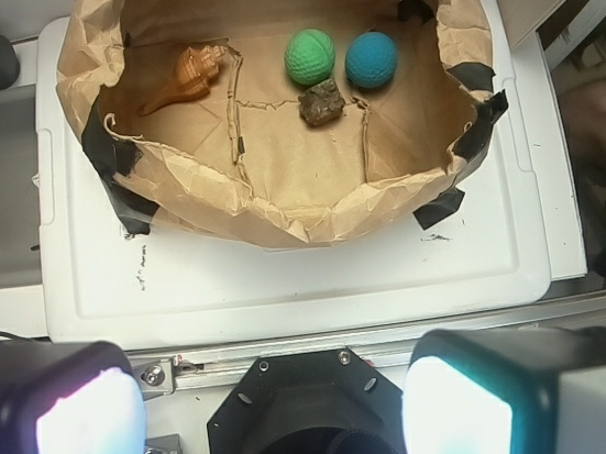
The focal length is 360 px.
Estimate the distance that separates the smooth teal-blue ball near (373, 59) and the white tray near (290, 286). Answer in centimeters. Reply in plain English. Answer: Straight-line distance, the smooth teal-blue ball near (373, 59) to the white tray near (290, 286): 19.1 cm.
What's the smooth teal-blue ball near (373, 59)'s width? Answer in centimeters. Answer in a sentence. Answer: For the smooth teal-blue ball near (373, 59), the width is 4.1 cm.
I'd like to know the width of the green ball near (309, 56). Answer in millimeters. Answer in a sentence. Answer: In reality, the green ball near (309, 56) is 40 mm wide.
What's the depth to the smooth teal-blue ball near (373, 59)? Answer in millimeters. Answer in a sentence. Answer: From where the picture was taken, the smooth teal-blue ball near (373, 59) is about 278 mm away.
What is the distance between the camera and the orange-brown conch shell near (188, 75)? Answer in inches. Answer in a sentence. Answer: In this image, the depth of the orange-brown conch shell near (188, 75) is roughly 11.0 in.
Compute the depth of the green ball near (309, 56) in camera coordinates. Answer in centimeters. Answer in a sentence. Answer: From the viewpoint of this photo, the green ball near (309, 56) is 27.8 cm away.
